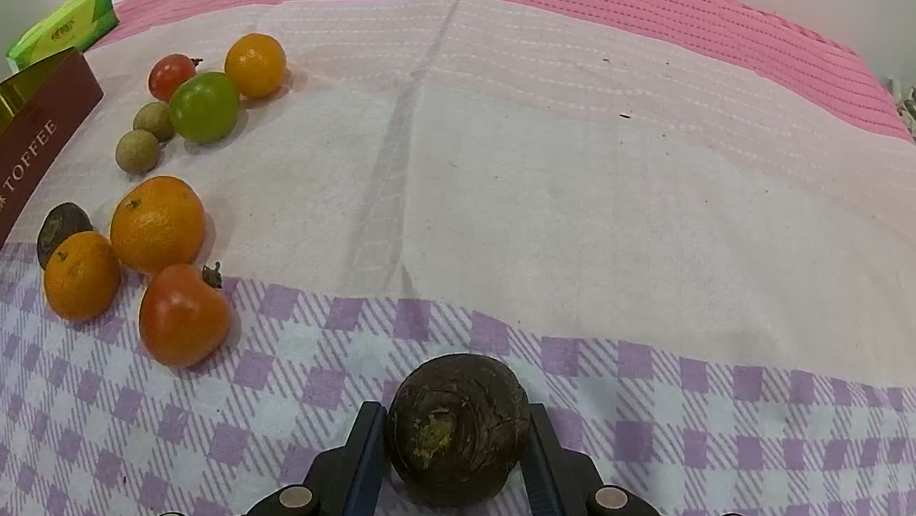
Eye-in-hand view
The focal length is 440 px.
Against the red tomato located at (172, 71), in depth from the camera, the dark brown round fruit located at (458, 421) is closer.
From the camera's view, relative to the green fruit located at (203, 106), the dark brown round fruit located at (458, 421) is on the right.
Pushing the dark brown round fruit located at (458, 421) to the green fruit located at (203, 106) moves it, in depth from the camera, farther
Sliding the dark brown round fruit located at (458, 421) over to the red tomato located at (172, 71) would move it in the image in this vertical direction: up.
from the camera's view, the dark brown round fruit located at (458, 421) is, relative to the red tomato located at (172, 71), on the right.
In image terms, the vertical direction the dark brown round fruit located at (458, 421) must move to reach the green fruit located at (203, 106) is up.
